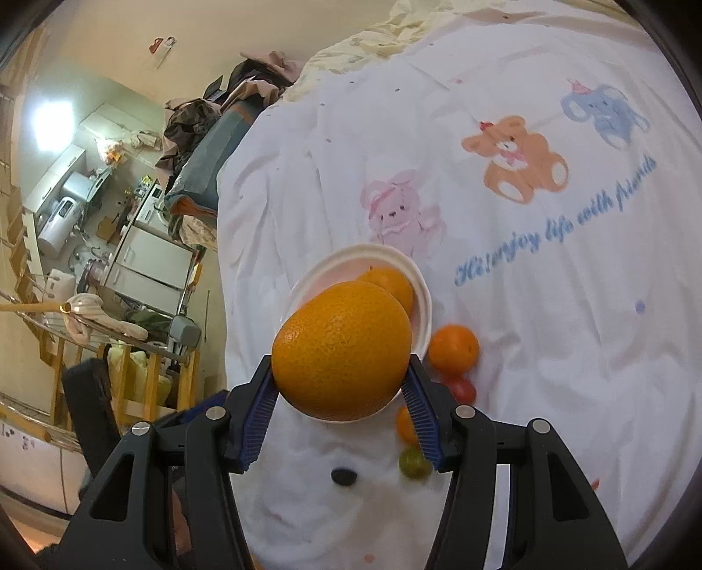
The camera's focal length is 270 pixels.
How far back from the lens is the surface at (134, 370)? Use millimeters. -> About 1361 mm.
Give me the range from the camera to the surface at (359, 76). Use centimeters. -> Its depth is about 51.0 cm.
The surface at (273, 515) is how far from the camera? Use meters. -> The surface at (273, 515) sits about 0.231 m away.
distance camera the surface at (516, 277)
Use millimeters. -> Depth: 194 mm.
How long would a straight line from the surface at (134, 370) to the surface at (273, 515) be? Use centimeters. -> approx 173.7 cm
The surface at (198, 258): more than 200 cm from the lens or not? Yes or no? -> Yes.
